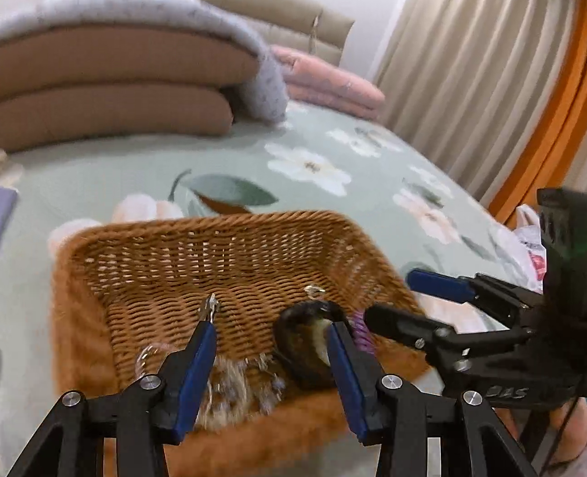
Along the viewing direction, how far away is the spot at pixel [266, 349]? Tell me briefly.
21.1 cm.
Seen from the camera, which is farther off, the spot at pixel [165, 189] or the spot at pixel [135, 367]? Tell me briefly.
The more distant is the spot at pixel [165, 189].
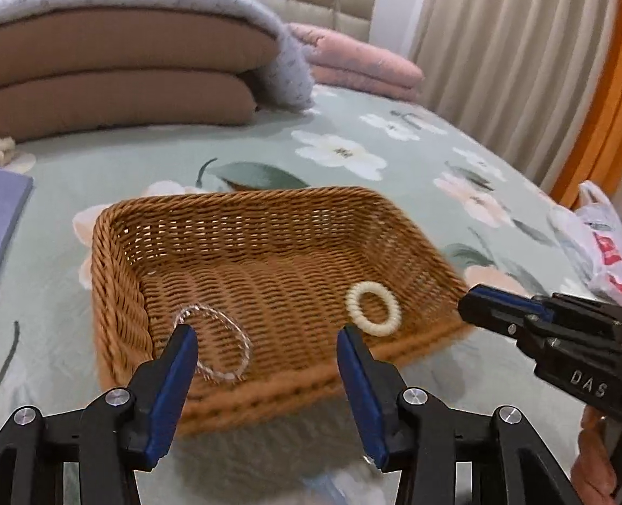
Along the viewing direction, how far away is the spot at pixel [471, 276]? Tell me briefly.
42.0 cm.
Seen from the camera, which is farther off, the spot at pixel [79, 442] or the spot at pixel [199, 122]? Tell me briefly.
The more distant is the spot at pixel [199, 122].
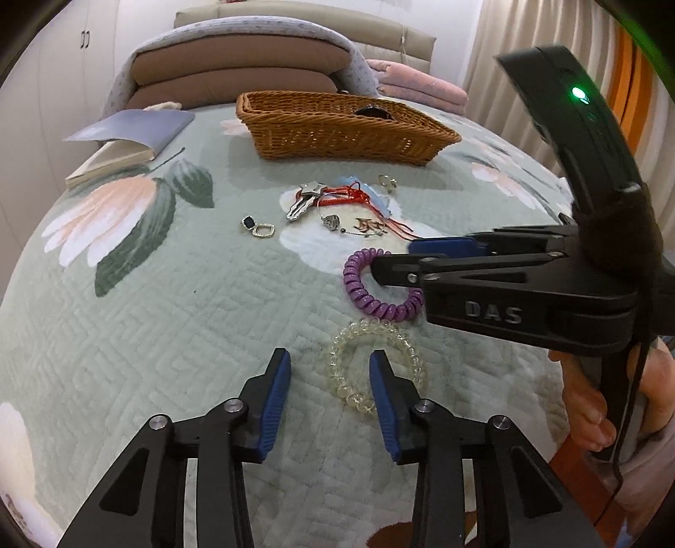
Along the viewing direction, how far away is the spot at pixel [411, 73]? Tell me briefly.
101.7 cm.
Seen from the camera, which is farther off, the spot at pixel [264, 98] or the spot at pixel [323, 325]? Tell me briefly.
The more distant is the spot at pixel [264, 98].
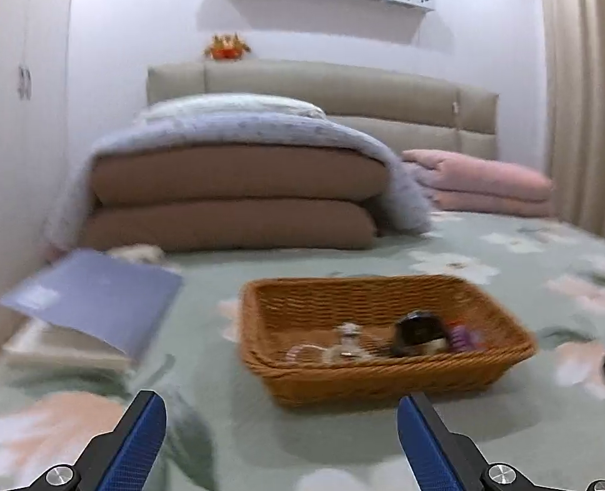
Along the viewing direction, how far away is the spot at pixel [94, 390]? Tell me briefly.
32.6 cm.
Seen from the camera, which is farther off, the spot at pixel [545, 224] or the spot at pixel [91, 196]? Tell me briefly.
The more distant is the spot at pixel [545, 224].
